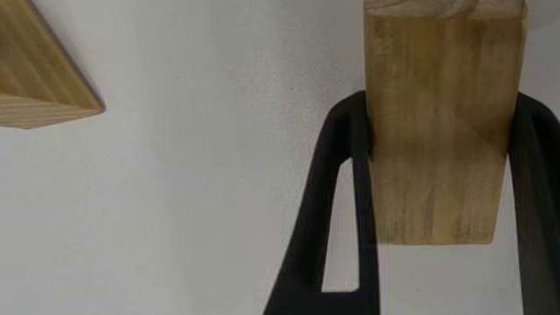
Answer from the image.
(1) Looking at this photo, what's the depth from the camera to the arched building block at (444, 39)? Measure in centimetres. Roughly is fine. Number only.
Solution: 10
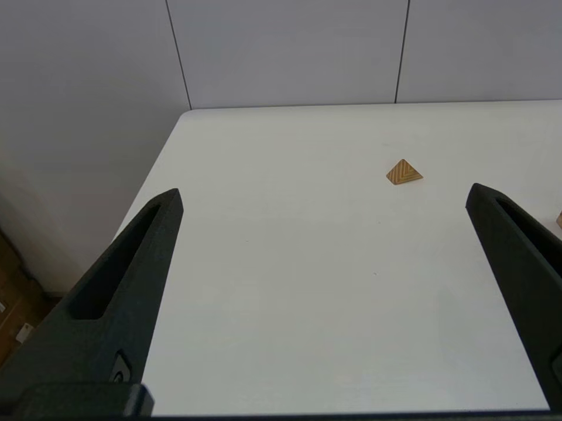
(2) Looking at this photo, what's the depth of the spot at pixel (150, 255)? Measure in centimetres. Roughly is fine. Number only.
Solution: 9
